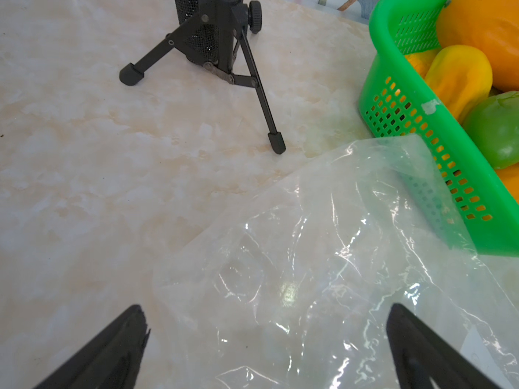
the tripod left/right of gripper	Left.
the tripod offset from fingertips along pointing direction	16.5 cm.
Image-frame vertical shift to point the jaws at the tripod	Up.
